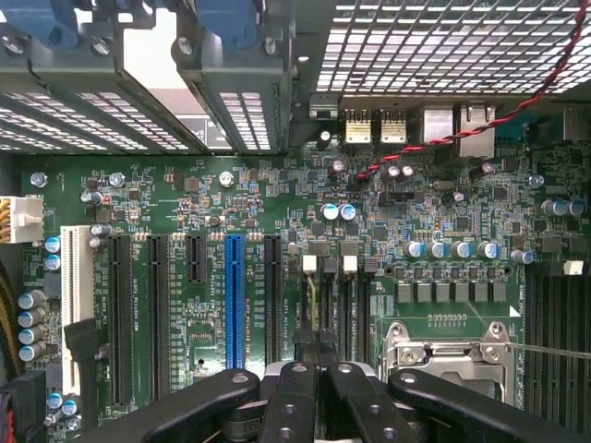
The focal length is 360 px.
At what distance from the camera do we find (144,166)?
195 mm

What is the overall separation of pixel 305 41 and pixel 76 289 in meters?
0.16

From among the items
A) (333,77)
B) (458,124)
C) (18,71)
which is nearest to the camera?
(18,71)

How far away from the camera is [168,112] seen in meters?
0.12

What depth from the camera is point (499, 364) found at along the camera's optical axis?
0.20m

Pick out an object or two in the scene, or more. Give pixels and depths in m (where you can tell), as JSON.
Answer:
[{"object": "silver processor socket", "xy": [452, 355], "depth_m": 0.196}, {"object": "red-black cable", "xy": [461, 134]}]

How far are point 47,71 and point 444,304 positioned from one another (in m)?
0.20

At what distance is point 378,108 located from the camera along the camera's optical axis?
6.90 inches

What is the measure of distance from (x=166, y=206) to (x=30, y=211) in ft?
0.22

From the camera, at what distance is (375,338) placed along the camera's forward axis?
0.20m

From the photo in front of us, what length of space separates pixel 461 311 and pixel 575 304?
0.208 feet

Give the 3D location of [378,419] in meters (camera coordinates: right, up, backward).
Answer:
(0.018, -0.042, -0.079)

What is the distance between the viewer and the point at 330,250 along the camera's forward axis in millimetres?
196

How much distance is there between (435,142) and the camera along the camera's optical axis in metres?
0.15

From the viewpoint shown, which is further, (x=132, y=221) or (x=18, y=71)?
(x=132, y=221)

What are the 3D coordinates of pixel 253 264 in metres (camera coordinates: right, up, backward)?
(-0.022, -0.021, -0.197)

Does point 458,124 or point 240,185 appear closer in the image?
point 458,124

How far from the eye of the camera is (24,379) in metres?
0.18
